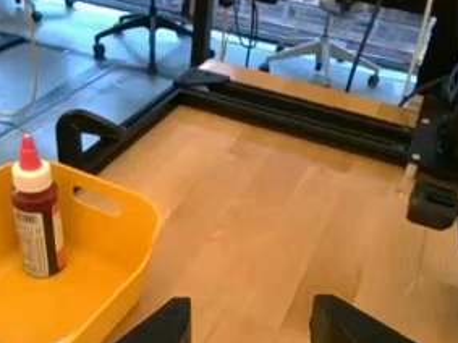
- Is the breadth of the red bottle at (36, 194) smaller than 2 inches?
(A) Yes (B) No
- (A)
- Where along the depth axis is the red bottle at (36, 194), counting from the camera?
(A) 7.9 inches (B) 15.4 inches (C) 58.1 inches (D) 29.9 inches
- (B)
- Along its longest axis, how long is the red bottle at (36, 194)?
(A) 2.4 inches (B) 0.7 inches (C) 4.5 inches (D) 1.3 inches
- (C)
